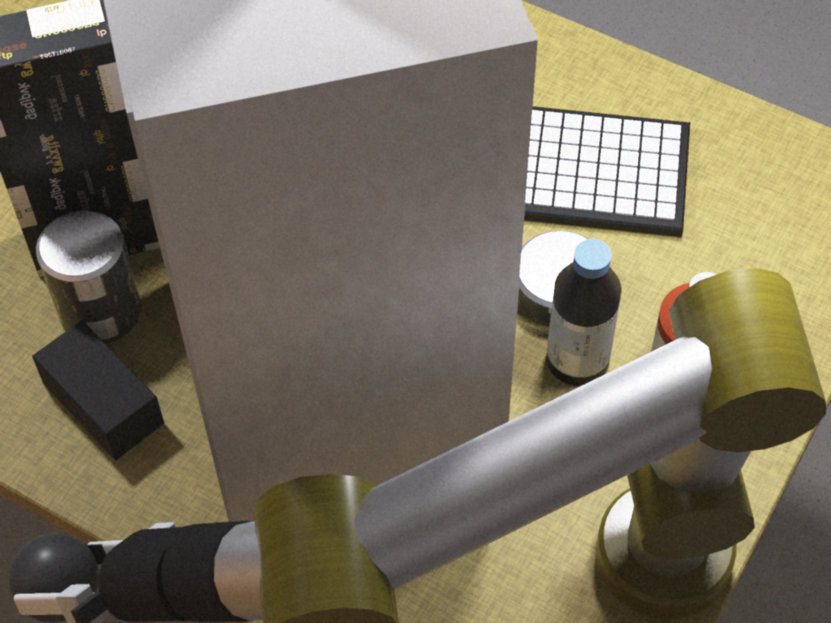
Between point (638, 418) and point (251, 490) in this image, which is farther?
point (251, 490)

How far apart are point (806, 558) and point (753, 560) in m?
0.067

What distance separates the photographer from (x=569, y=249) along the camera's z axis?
1466mm

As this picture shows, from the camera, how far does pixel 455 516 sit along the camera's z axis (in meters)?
1.024

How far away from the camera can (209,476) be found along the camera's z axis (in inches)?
54.56

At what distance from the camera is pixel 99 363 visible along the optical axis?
1391 millimetres

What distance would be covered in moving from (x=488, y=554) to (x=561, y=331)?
0.196 m

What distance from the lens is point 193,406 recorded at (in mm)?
1423

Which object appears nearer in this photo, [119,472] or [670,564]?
[670,564]

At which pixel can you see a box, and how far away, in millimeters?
(98, 389), 1377 millimeters

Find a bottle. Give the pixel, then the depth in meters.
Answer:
[583,315], 1.335 meters

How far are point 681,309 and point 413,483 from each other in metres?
0.214

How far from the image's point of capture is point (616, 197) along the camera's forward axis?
1.523m

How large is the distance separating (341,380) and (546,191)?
0.447m

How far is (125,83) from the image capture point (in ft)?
2.893

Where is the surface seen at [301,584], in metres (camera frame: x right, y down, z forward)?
(-0.070, 0.167, 0.999)

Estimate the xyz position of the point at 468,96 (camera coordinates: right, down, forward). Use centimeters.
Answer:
(3.0, -12.1, 92.1)

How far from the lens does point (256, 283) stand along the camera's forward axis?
1020 mm

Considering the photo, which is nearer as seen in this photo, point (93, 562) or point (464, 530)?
point (464, 530)
